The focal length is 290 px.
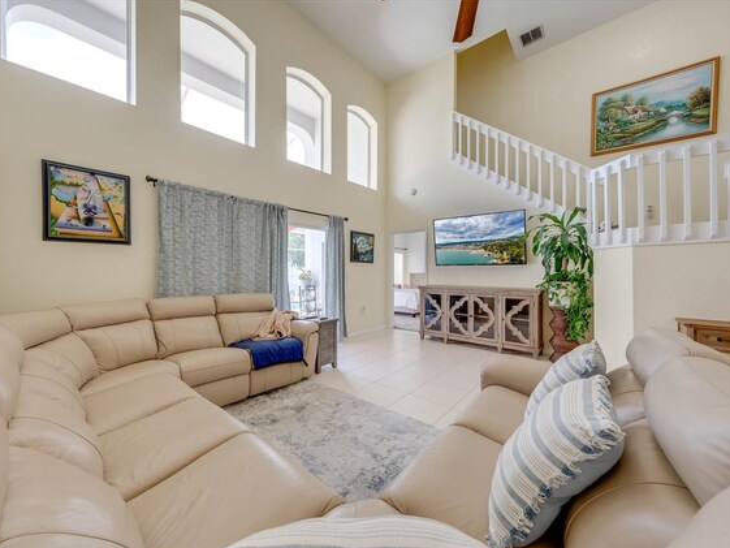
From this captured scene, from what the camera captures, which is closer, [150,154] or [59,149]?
[59,149]

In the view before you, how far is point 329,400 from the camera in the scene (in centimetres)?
265

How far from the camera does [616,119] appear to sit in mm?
4183

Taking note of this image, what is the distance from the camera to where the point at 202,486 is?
1033 millimetres

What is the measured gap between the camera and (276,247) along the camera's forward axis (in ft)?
12.7

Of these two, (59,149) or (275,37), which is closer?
(59,149)

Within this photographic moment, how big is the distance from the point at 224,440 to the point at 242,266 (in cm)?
257

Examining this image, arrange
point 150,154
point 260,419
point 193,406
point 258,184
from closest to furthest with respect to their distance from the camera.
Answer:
point 193,406
point 260,419
point 150,154
point 258,184

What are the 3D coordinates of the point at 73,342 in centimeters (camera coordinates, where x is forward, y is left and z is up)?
(200, 203, -48)

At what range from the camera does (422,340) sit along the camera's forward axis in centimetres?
483

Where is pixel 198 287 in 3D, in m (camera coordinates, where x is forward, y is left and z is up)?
(3.21, 1.86, -0.15)

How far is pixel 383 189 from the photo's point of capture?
5.82 m

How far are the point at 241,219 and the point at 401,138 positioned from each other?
363 centimetres

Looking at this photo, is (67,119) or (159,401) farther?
(67,119)

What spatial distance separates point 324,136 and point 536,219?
11.6 ft

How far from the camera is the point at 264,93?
150 inches

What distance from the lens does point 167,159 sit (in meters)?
3.02

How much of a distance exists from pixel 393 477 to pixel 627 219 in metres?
4.43

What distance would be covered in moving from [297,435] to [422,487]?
1369mm

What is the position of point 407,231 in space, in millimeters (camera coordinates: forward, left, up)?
(5552, -816, 821)

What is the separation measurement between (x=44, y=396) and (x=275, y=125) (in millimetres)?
3700

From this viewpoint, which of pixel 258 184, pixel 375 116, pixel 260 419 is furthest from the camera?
pixel 375 116

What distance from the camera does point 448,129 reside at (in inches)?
195
